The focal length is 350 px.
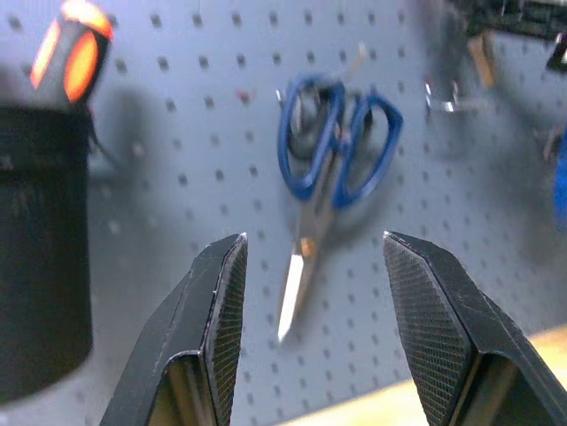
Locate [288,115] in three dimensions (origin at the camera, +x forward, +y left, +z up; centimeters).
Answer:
(21.9, -0.3, 6.2)

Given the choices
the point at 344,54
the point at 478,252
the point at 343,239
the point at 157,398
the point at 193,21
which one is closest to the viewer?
the point at 157,398

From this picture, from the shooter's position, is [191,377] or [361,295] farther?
[361,295]

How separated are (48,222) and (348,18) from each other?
0.229 metres

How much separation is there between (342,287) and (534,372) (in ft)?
0.842

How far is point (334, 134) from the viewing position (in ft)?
0.753

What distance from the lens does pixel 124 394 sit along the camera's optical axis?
2.20 inches

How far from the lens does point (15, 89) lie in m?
0.202

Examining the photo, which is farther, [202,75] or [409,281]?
[202,75]

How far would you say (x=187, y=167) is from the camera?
24.4 cm

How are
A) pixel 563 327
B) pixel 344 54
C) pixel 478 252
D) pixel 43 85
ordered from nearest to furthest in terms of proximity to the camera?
pixel 43 85
pixel 344 54
pixel 478 252
pixel 563 327

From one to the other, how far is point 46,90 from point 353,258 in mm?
243

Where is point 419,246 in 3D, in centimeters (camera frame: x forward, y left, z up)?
(8.7, -3.4, -0.8)

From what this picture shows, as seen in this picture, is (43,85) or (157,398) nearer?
(157,398)

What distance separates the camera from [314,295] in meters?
0.303

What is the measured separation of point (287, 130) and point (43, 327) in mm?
164

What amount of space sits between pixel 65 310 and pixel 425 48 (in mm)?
294

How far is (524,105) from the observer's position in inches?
12.25

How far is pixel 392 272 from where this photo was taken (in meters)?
0.102

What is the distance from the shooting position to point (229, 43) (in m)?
0.230

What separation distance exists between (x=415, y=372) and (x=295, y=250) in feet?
0.591

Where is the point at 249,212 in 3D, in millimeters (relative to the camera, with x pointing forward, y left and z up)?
(265, 26, 1)

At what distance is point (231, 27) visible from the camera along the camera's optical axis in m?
0.228
